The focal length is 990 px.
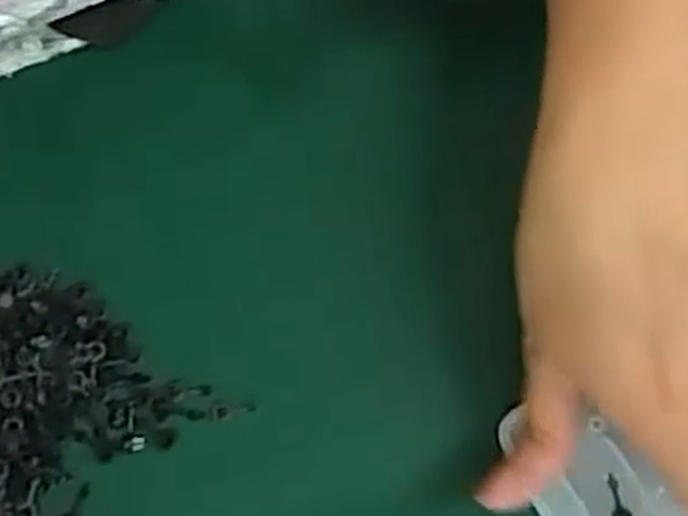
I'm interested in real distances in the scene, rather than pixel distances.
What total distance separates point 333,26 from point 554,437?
6.56 inches

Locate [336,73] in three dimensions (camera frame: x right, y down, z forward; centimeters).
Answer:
(-0.3, -6.9, 36.7)

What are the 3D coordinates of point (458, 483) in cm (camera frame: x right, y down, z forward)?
(3.8, 7.5, 33.9)

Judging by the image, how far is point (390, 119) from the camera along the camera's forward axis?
1.190ft

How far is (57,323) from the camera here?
344mm

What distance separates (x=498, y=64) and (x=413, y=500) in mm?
154

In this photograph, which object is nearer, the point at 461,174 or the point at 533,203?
the point at 533,203

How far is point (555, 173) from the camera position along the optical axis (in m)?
0.300

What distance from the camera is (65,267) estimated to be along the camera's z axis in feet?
1.163

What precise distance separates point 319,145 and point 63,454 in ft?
0.458

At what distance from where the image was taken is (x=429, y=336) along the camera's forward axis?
1.159ft

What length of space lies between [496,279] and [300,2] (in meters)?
0.126

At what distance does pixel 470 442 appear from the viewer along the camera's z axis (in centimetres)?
34.2

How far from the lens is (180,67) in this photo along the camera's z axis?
37.2 centimetres

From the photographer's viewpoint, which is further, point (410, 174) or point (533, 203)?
point (410, 174)

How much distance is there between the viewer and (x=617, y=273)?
0.288 m

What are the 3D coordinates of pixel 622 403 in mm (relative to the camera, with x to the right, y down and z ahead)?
(79, 41, 287)

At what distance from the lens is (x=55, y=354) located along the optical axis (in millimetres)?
343

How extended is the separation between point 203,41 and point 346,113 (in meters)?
0.062

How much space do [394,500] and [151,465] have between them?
8.3 cm

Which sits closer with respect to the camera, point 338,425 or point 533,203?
point 533,203
